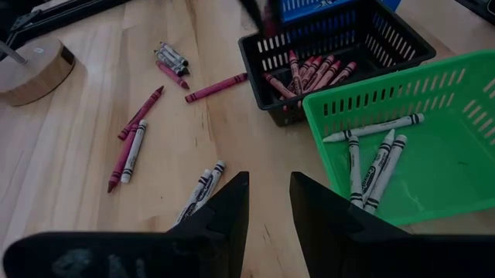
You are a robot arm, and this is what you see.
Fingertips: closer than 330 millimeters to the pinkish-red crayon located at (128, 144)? yes
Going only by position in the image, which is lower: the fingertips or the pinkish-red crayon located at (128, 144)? the fingertips
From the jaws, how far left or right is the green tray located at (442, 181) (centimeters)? right 14.5 centimeters
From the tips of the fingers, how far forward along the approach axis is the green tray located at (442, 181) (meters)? 0.080 meters
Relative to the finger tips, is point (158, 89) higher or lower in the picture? higher
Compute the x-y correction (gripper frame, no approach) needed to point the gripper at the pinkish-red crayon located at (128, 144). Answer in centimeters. left 15.7 centimeters; down 5.0 centimeters
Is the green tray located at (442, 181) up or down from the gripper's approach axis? down
